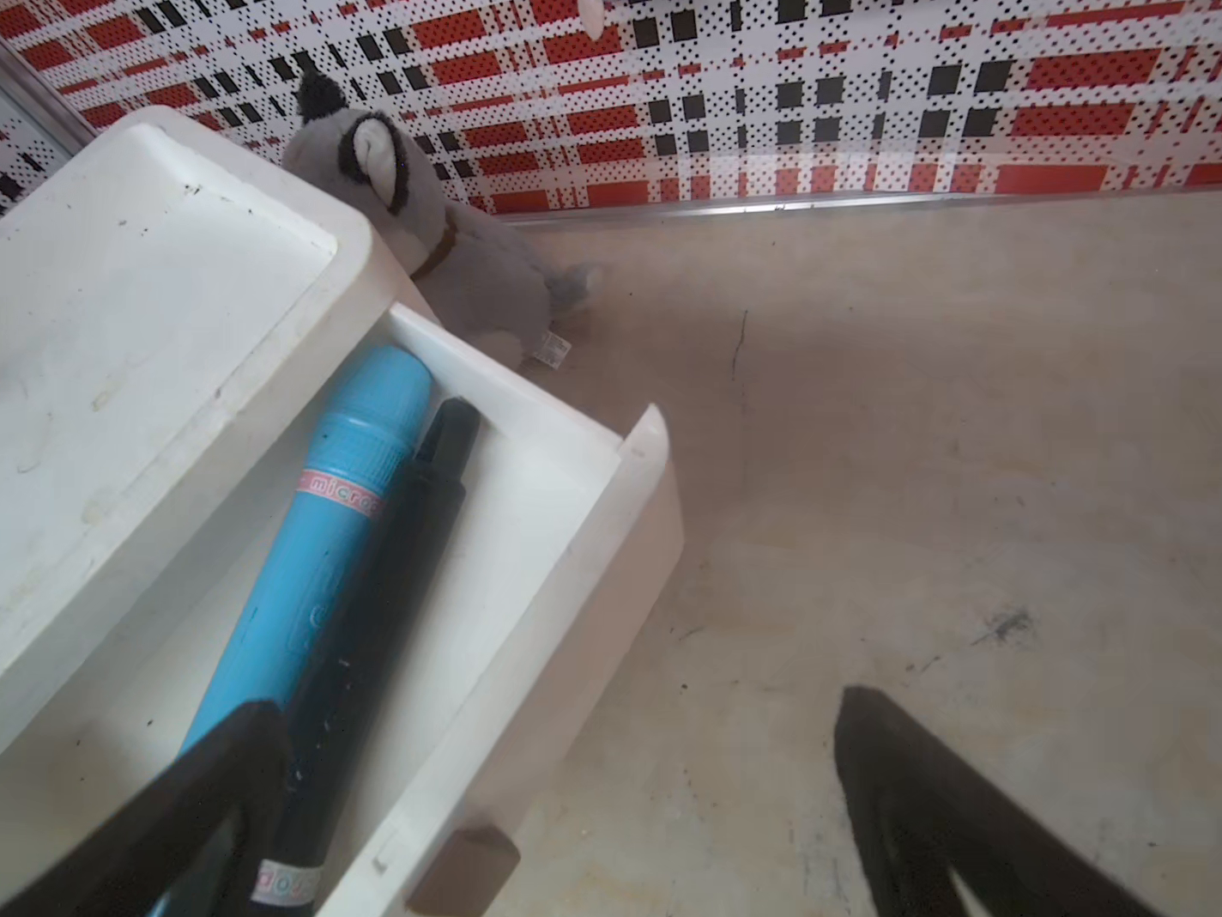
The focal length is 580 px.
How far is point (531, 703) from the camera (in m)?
0.164
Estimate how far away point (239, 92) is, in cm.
60.1
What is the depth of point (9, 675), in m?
0.173
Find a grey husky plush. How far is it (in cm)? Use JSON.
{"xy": [493, 294], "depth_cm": 46.5}
